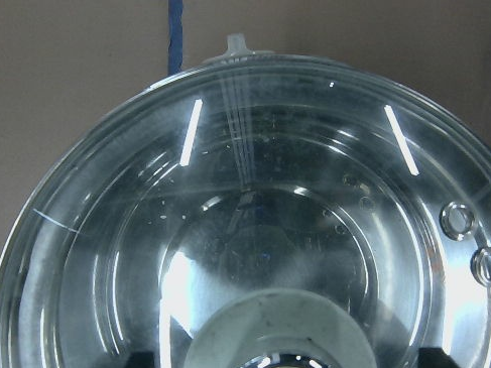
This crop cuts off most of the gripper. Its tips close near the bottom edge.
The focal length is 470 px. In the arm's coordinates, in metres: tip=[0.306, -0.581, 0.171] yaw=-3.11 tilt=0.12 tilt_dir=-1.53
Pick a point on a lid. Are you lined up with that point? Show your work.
Lid: at (257, 172)
Going straight down, the gripper lands at: (283, 362)
Gap right in the image ≈ -0.006 m
Gap up in the image ≈ 0.071 m
Image right, in the arm's axes = (cos(yaw), sin(yaw)) = (cos(-3.11), sin(-3.11)) = (-1.000, -0.032)
Image up, in the arm's axes = (-sin(yaw), cos(yaw)) = (0.032, -1.000)
Move = gap right × image right + gap up × image up = -0.006 × (-1.000, -0.032) + 0.071 × (0.032, -1.000) = (0.008, -0.071) m
New position = tip + move = (0.306, -0.581) + (0.008, -0.071) = (0.314, -0.652) m
Length of the move = √(0.008² + (-0.071)²) = 0.071 m
Lined up (within 0.02 m)? 0.071 ≥ 0.02, so no
